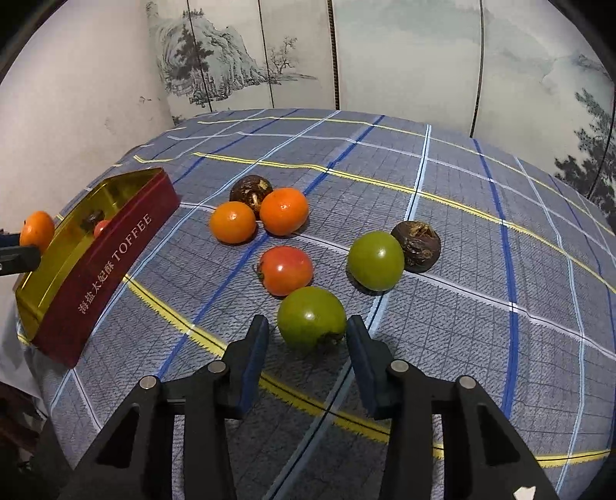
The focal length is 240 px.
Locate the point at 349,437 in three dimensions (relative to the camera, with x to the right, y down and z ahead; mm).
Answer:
(22, 91, 95)

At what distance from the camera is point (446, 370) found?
0.361 ft

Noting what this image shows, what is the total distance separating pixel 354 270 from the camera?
0.143m

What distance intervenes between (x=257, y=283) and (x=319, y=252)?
0.171ft

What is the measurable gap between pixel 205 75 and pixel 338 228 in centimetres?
153.6

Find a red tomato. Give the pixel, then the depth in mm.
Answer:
(286, 269), 141 mm

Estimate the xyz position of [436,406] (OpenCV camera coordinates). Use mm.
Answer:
(45, 50, 61)

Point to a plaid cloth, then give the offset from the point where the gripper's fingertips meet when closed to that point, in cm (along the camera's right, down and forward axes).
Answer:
(481, 269), offset (14.0, -2.9, 2.4)

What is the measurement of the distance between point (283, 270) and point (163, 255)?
132 mm

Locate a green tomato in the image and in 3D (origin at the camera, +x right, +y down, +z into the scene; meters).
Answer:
(310, 318), at (0.002, 0.027, 0.108)

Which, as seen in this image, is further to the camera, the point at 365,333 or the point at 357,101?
the point at 357,101

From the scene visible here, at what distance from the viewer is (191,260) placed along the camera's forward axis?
186 mm

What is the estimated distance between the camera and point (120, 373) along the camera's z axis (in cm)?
11.8

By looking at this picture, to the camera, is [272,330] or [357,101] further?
[357,101]

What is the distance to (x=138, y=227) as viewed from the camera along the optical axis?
0.193m

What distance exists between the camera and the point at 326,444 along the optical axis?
9.4cm

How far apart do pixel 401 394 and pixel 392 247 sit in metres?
0.089

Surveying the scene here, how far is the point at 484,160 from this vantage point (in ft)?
0.942

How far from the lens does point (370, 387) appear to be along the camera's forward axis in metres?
0.073

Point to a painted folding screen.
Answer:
(384, 54)

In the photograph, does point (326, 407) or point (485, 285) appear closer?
point (326, 407)
